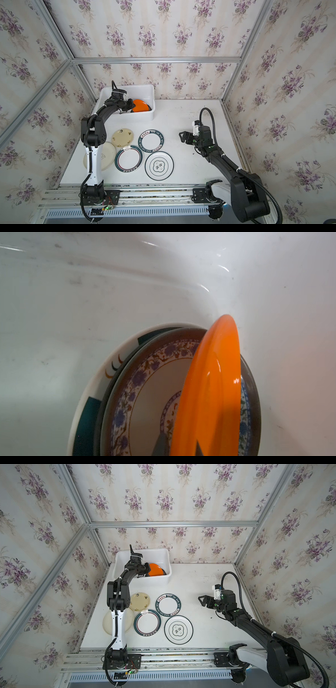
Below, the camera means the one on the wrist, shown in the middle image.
For alignment with the patterned plate near (x=145, y=403), would you move the gripper left or right? Reply in plain English.
=> The answer is left.
